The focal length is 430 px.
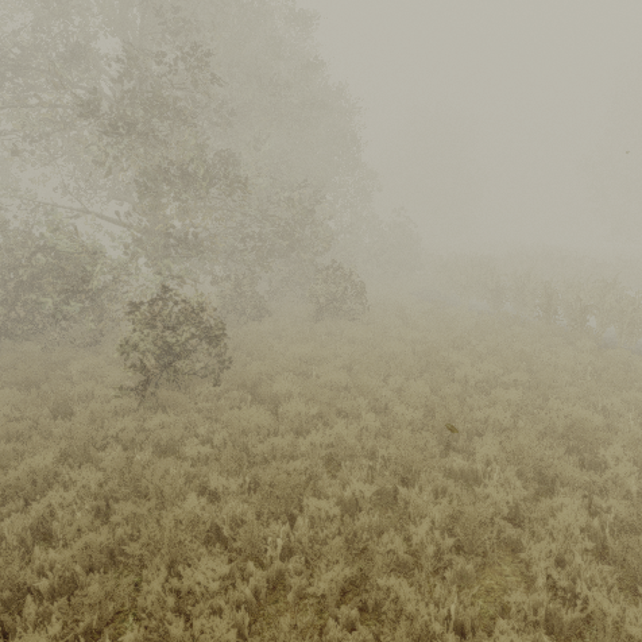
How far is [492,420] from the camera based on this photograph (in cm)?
731

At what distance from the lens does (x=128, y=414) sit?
896 centimetres

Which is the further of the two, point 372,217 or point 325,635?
point 372,217

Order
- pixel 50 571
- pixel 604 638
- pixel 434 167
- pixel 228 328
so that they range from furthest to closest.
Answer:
1. pixel 434 167
2. pixel 228 328
3. pixel 50 571
4. pixel 604 638

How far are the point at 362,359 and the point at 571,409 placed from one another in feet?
17.3

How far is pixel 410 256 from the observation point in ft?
92.5

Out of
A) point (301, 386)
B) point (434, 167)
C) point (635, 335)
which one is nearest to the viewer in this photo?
point (301, 386)

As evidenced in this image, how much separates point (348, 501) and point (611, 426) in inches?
197

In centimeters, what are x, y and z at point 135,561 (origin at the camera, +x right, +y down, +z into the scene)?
(-197, 259, 497)

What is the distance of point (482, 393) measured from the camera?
31.0ft

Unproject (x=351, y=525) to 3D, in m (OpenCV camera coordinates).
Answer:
(0.39, 2.42, 5.22)

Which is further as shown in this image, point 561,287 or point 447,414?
point 561,287

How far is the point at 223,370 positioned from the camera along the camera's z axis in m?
10.5

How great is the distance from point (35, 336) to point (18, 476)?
29.3 feet

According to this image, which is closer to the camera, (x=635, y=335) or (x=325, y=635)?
(x=325, y=635)

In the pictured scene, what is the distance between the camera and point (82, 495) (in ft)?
21.0

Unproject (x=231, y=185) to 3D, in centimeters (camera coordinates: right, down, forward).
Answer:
(-243, -378, 1212)

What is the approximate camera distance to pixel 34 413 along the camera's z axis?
9.03m

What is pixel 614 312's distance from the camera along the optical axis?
41.4 feet
